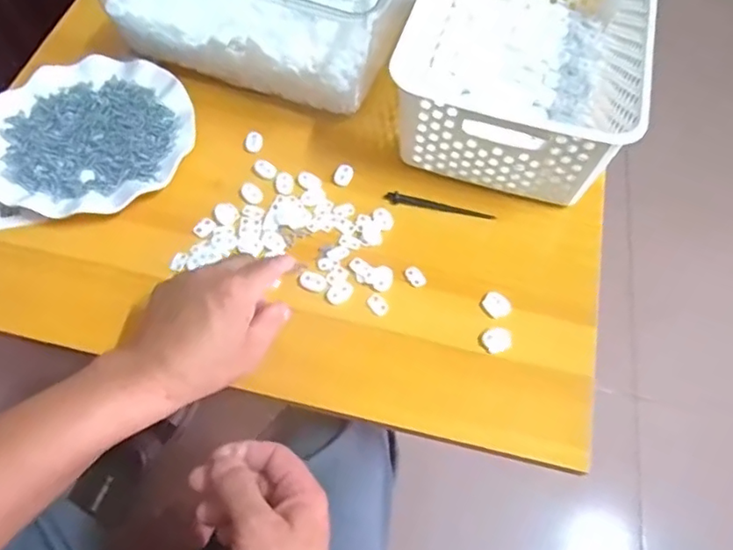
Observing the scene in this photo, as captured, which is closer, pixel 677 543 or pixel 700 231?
pixel 677 543

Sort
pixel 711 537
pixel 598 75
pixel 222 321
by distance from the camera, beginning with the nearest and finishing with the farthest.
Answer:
pixel 222 321, pixel 598 75, pixel 711 537

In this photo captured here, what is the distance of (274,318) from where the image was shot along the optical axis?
450 mm

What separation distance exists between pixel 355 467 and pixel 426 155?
29.4 cm

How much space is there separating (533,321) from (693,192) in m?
1.01

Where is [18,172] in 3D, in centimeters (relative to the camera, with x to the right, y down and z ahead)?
(-30.3, -8.9, 51.4)

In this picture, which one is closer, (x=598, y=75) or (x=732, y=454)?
(x=598, y=75)

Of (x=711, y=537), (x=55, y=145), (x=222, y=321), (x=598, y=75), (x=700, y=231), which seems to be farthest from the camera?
(x=700, y=231)

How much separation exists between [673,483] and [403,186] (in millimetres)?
867

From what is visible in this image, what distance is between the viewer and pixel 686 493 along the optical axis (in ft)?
3.36

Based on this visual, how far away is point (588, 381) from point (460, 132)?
0.23 meters

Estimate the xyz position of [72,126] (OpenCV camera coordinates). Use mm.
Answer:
(-271, -138, 543)

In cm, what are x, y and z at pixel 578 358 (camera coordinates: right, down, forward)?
(17.1, 6.7, 46.1)

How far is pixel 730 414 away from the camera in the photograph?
1.02 meters

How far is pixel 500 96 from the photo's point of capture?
0.59m

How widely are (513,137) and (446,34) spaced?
21.5 centimetres

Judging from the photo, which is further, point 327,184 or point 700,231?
point 700,231

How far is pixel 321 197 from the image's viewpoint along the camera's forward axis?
21.08 inches

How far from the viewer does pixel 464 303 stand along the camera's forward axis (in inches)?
19.28

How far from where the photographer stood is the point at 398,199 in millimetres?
533

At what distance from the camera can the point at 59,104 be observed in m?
0.56

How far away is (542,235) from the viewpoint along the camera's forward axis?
518mm
